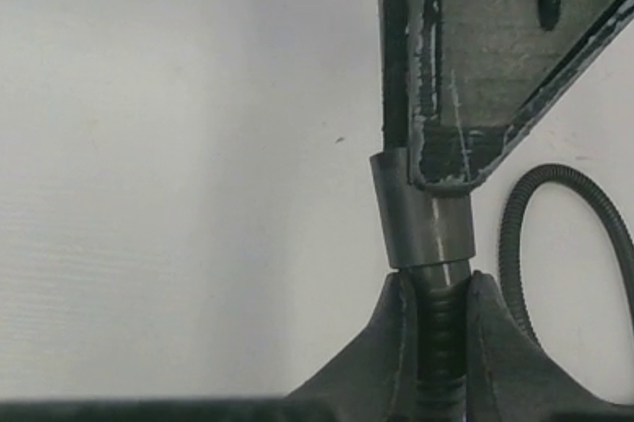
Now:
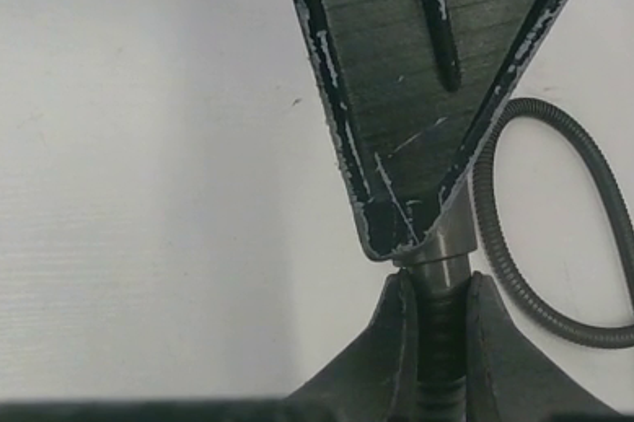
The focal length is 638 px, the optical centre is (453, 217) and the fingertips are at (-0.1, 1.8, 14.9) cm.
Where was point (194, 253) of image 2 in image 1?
[218, 273]
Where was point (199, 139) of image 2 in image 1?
[240, 164]
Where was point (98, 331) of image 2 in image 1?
[119, 341]
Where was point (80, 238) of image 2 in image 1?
[114, 247]
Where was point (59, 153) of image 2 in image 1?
[107, 162]
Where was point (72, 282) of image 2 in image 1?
[101, 289]
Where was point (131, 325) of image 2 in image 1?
[150, 338]
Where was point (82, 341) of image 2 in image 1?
[102, 349]
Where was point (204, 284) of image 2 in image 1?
[223, 305]
